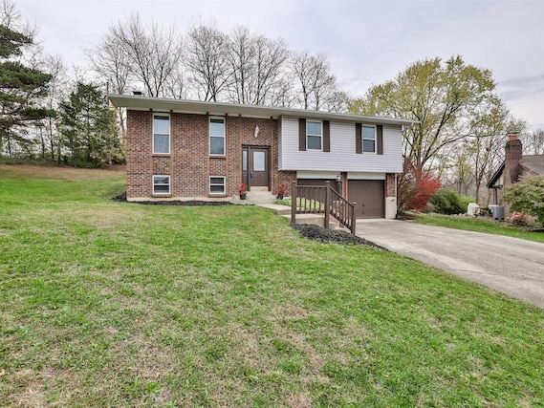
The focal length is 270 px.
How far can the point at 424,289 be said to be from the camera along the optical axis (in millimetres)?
3722

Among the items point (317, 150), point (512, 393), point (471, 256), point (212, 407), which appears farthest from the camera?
point (317, 150)

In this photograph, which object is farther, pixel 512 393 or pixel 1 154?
pixel 1 154

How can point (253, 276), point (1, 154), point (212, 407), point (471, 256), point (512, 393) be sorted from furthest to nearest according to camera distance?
point (1, 154)
point (471, 256)
point (253, 276)
point (512, 393)
point (212, 407)

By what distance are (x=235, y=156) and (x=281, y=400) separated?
10.2 metres

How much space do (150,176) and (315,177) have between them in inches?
279

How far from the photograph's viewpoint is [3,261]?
3117 mm

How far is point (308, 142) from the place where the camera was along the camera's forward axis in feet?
39.6

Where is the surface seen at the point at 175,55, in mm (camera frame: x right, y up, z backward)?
(-7654, 11677, -21041)

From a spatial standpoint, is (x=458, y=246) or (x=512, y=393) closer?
(x=512, y=393)

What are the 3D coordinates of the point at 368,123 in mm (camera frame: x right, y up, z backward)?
(4512, 3788, -13081)

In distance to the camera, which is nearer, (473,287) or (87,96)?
(473,287)

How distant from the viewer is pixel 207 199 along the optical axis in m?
10.9

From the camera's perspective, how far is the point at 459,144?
20.0m

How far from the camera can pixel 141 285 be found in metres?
3.00

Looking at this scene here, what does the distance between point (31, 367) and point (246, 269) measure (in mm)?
2374

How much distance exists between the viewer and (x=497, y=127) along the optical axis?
18.9 m

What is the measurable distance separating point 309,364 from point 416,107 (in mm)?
21411

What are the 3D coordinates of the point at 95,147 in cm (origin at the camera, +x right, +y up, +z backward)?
(-1299, 413, -1925)

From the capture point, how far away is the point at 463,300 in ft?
11.5

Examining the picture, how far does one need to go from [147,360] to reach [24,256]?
2.72 m

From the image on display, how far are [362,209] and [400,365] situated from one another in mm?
11804

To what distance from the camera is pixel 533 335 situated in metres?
2.85
